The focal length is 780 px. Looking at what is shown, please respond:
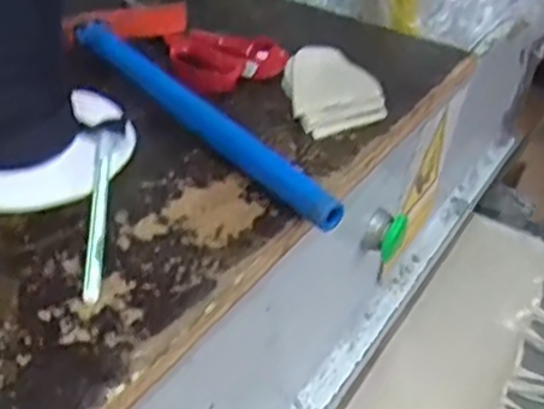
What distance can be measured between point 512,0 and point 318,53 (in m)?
0.327

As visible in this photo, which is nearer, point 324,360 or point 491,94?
point 324,360

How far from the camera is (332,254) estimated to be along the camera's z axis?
63.4 cm

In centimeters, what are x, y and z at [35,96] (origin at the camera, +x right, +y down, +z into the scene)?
(-13.2, -6.0, 43.7)

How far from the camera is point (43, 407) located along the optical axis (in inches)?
12.10

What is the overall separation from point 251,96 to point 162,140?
0.085 metres

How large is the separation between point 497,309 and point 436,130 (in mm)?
406

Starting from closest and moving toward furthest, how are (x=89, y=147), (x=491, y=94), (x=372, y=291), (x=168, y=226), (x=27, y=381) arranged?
(x=27, y=381)
(x=168, y=226)
(x=89, y=147)
(x=372, y=291)
(x=491, y=94)

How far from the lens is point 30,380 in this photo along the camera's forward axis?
318 mm

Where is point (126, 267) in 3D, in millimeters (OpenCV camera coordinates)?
(-72, 31, 385)

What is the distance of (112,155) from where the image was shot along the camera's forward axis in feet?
1.502

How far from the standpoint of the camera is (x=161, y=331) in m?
0.349

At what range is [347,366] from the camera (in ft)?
2.131

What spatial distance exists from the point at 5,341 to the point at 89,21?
1.028 feet

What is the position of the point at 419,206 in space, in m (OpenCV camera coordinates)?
(0.144, 0.002, 0.753)

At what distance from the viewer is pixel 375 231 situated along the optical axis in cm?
59.4

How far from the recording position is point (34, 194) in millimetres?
430

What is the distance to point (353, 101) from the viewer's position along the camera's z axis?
1.761 ft

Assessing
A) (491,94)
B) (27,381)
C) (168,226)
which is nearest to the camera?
(27,381)

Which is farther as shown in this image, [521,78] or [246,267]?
[521,78]

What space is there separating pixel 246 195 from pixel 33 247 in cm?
12.2

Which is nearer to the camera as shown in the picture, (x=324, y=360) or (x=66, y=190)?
(x=66, y=190)

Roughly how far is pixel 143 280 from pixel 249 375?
22.9cm
